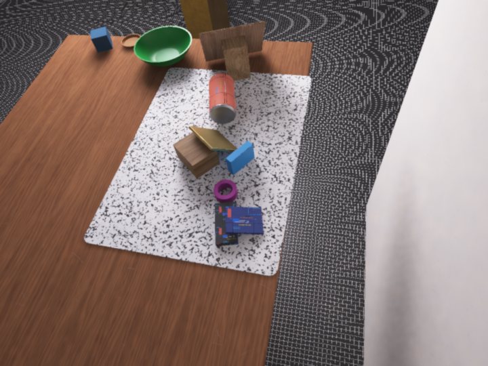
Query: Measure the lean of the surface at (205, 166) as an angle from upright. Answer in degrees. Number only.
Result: 0
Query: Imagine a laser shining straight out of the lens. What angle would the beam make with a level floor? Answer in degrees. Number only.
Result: 55
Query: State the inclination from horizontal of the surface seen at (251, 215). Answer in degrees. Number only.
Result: 14
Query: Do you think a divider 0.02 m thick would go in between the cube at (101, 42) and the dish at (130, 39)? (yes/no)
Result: yes
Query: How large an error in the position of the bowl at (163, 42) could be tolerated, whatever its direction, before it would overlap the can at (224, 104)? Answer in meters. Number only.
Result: 0.14
